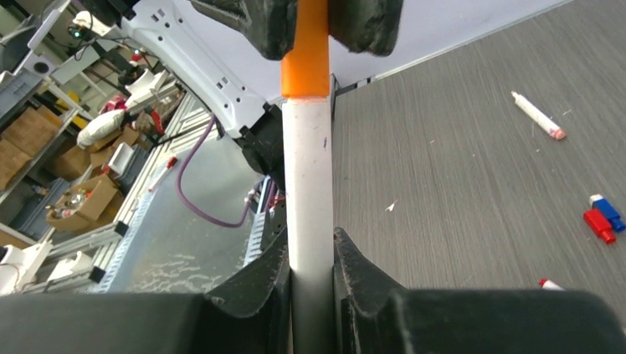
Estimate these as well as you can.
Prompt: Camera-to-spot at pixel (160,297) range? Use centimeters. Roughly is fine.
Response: approx. 3 cm

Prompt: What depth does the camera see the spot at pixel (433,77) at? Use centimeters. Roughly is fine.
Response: approx. 63 cm

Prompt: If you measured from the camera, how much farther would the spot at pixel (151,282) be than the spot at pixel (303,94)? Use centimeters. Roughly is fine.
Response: approx. 55 cm

